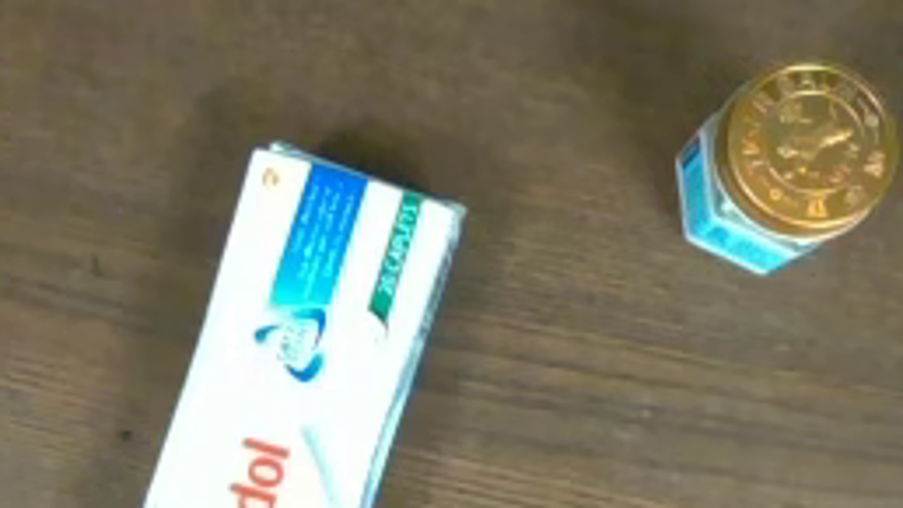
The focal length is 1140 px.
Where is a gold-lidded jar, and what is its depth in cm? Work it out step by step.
Pixel: (789, 159)
Edges: (723, 105), (847, 229)
Apparent size = sqrt((847 - 723)**2 + (229 - 105)**2) = 175 px
True size ~ 3.9 cm
Distance = focal length * true size / apparent size = 1140 * 3.9 / 175 = 25.4 cm
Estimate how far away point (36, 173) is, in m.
0.30
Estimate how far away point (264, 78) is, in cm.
30.2
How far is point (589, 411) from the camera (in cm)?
29.6
